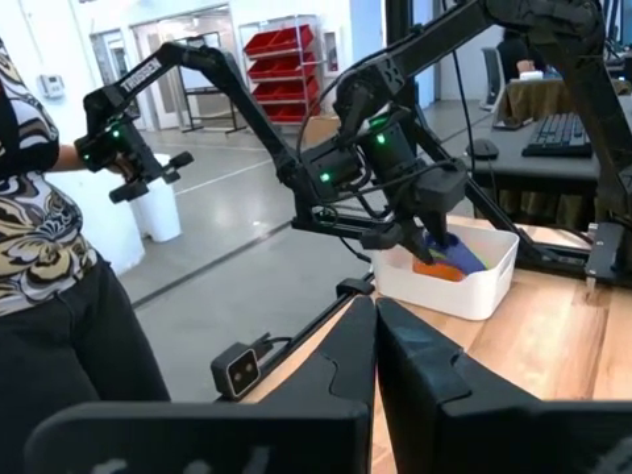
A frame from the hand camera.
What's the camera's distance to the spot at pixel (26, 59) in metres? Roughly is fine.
2.3 m
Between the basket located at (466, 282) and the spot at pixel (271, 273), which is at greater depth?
the spot at pixel (271, 273)
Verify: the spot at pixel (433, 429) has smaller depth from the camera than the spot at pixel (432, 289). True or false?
true
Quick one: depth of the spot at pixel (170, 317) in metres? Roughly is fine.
2.3 m
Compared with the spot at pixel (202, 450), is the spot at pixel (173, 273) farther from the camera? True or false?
true
